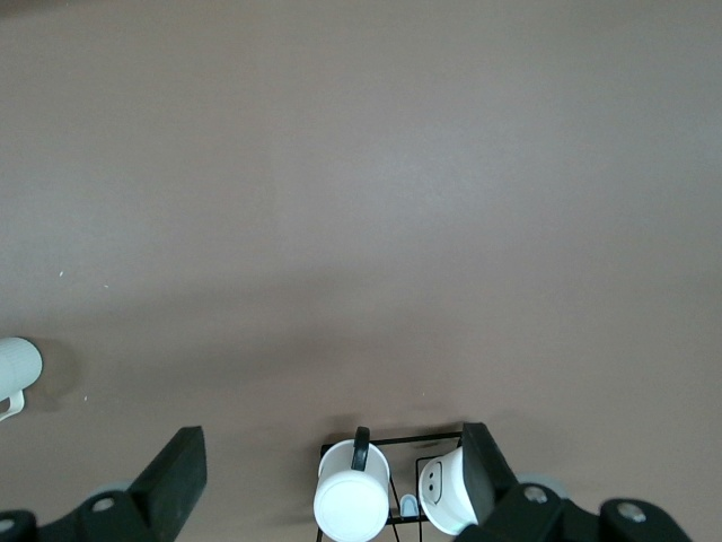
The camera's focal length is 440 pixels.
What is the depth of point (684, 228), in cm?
60.1
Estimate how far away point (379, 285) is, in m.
0.61
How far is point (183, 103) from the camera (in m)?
0.58
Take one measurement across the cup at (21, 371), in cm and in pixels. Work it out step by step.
Physical size ~ 10.5 cm
Edges: (21, 339), (21, 410)
Size in pixels = 410 - 339 = 71 px
